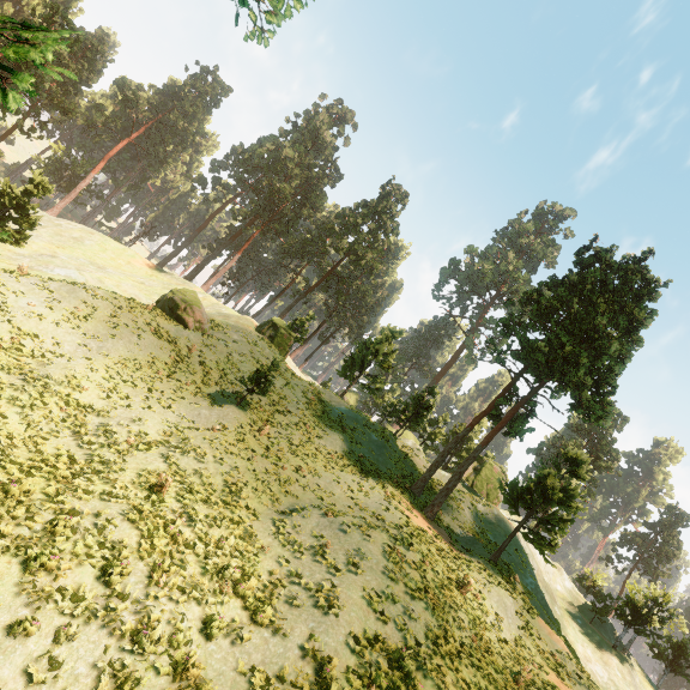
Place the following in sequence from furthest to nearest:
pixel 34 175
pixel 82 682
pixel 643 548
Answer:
pixel 643 548 → pixel 34 175 → pixel 82 682

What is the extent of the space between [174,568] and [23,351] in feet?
47.9

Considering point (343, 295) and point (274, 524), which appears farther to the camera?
point (343, 295)

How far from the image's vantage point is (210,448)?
61.8ft

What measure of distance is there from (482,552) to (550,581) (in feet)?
72.8

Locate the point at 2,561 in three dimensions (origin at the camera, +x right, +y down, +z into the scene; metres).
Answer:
(-8.25, 5.23, 9.60)

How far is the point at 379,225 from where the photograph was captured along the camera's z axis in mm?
60284

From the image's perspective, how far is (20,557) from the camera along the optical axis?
32.4 feet

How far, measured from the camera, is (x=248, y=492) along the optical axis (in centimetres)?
1712

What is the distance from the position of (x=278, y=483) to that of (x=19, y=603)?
1093cm

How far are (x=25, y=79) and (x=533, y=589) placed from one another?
1448 inches

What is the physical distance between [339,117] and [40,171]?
54.0 metres

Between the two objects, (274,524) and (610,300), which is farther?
(610,300)

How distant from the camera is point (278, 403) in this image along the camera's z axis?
28393 millimetres

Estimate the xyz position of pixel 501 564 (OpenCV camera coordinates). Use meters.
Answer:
(9.60, 13.44, 22.96)

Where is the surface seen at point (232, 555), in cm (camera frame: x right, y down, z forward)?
(-374, 708, 1303)

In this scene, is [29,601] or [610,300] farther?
[610,300]

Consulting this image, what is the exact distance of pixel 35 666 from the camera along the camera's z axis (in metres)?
8.10

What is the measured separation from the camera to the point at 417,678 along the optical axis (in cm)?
1148

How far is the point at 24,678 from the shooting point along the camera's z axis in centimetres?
796

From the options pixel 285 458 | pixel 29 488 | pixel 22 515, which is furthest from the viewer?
pixel 285 458

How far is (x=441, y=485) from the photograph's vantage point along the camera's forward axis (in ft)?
112

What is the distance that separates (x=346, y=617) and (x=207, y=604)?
4.34 metres
